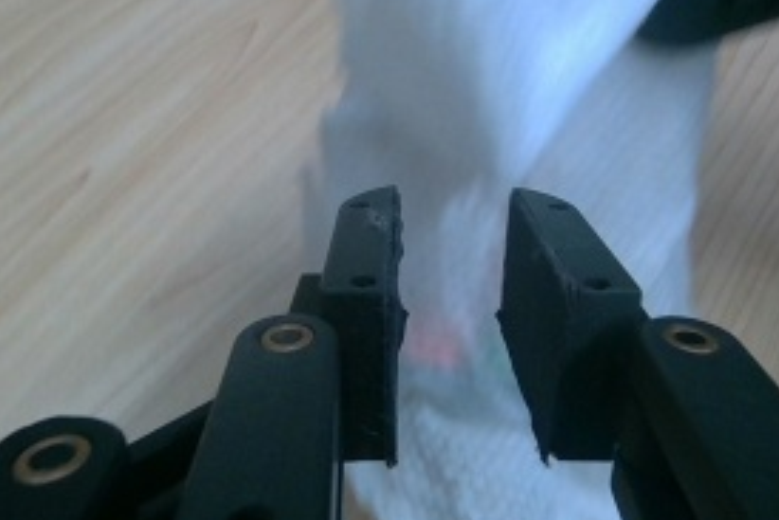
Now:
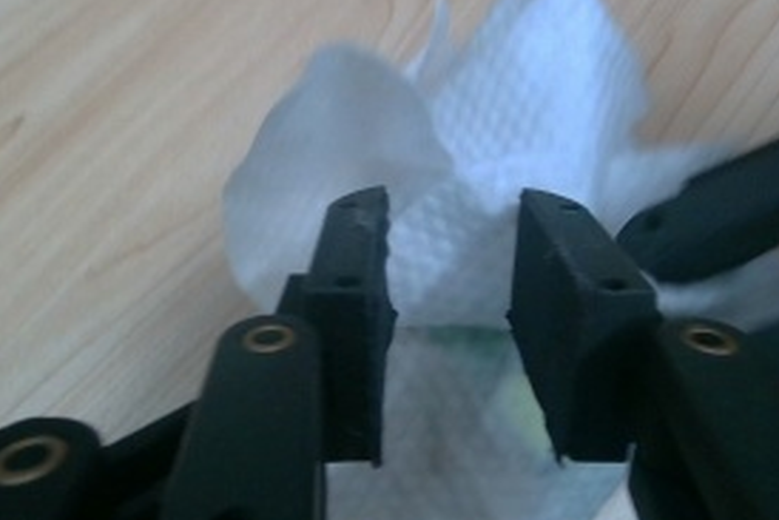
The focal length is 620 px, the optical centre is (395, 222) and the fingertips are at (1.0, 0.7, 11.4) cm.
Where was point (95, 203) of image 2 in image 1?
[154, 242]
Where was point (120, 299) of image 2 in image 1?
[180, 323]
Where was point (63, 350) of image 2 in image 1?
[132, 367]
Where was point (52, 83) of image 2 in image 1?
[113, 142]
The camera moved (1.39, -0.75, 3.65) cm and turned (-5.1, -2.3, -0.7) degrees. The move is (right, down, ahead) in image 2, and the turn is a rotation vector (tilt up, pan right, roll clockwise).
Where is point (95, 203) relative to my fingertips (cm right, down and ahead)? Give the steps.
In image 1: (154, 242)
Lens distortion: small
Corrected for the turn = (154, 242) rotated by (5.1, 2.3, 0.7) degrees = (182, 184)
Parallax in x = 182 - 95 = 87 px
Pixels from centre = 182 - 395 = -213 px
Depth = (focal length * move right - pixels from centre * move ahead) / parallax = (620 * 1.39 - (-213) * 3.65) / 87 = (861.8 - (-777.45)) / 87 = 1639.25 / 87 = 18.8 cm
Right of the camera = (x - centre x) * depth / focal length = (95 - 395) * 18.8 / 620 = -9.1 cm
Down from the camera = (y - centre y) * depth / focal length = (203 - 222) * 18.8 / 620 = -0.6 cm
Offset = (right, down, depth) - fingertips = (-9.1, -0.6, 18.8) - (1.0, 0.7, 11.4) = (-10.1, -1.3, 7.4) cm
Would the fingertips close on that exact spot? no
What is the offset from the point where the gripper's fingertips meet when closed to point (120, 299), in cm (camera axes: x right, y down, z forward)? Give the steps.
In image 1: (180, 323)
Lens distortion: small
Corrected for the turn = (180, 323) rotated by (5.1, 2.3, 0.7) degrees = (209, 264)
Parallax in x = 209 - 120 = 89 px
Pixels from centre = 209 - 395 = -186 px
Depth = (focal length * move right - pixels from centre * move ahead) / parallax = (620 * 1.39 - (-186) * 3.65) / 89 = (861.8 - (-678.9)) / 89 = 1540.7 / 89 = 17.3 cm
Right of the camera = (x - centre x) * depth / focal length = (120 - 395) * 17.3 / 620 = -7.7 cm
Down from the camera = (y - centre y) * depth / focal length = (299 - 222) * 17.3 / 620 = 2.1 cm
Offset = (right, down, depth) - fingertips = (-7.7, 2.1, 17.3) - (1.0, 0.7, 11.4) = (-8.7, 1.4, 5.9) cm
Would the fingertips close on that exact spot? no
